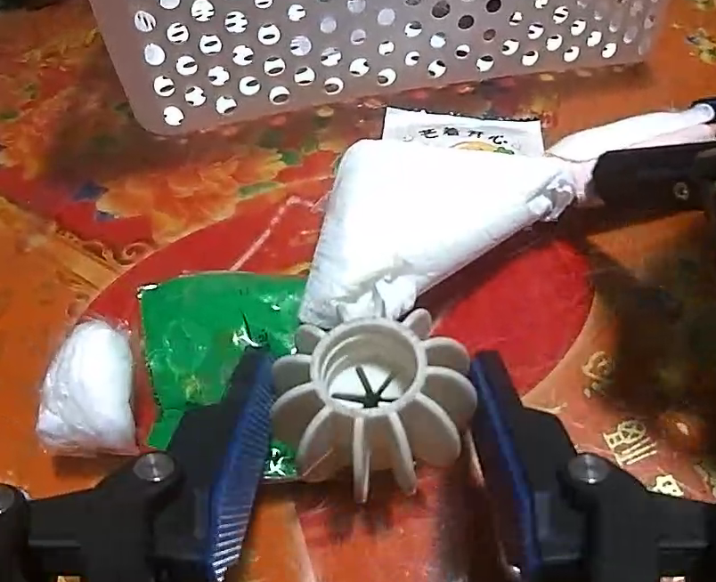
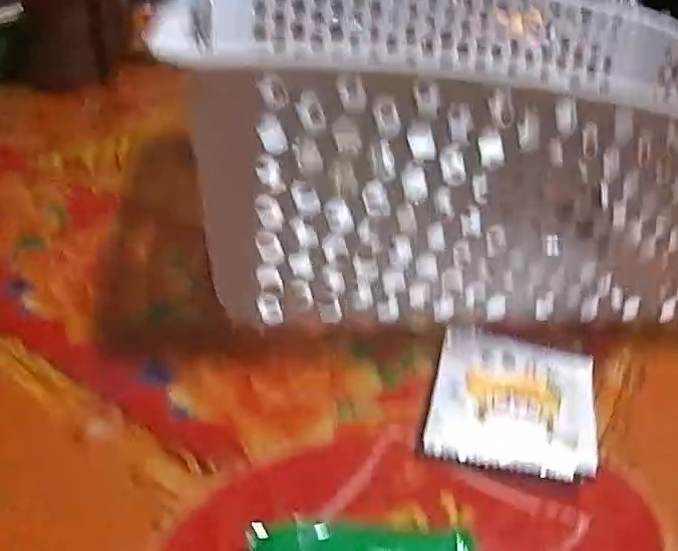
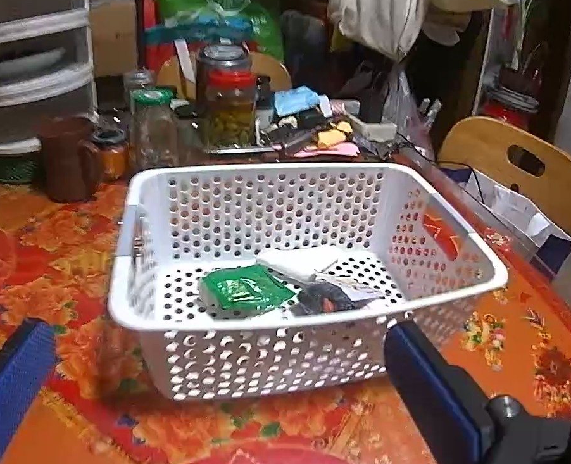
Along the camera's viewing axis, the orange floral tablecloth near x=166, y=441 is 26.8cm out.
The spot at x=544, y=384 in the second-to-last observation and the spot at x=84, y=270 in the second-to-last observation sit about 21.7cm from each other.
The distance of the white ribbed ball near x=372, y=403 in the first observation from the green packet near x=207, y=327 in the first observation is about 6.0cm.
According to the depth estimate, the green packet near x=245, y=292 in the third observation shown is 36.2cm from the camera.
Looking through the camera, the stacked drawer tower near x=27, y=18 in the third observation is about 41.2cm away.
